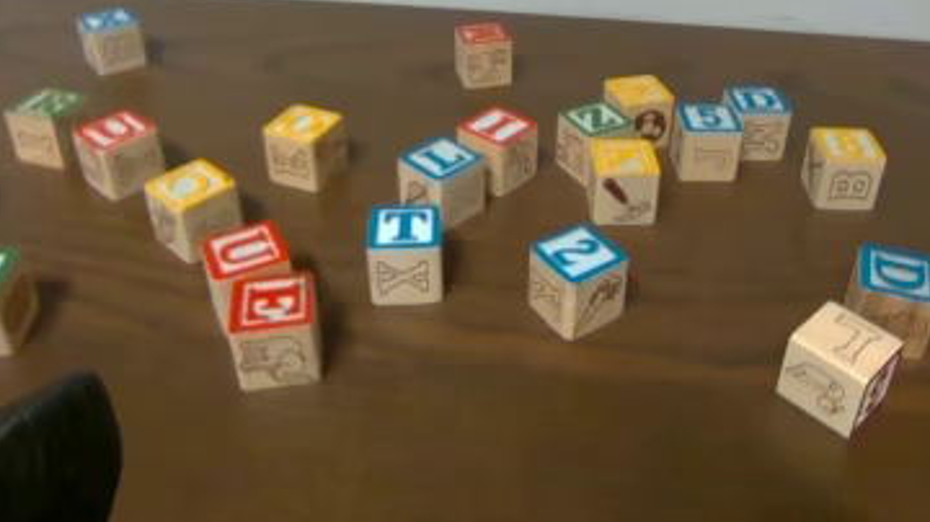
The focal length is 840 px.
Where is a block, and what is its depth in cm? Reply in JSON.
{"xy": [579, 264], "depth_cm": 33.3}
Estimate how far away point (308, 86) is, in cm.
52.1
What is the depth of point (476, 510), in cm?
27.4
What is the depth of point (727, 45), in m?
0.585
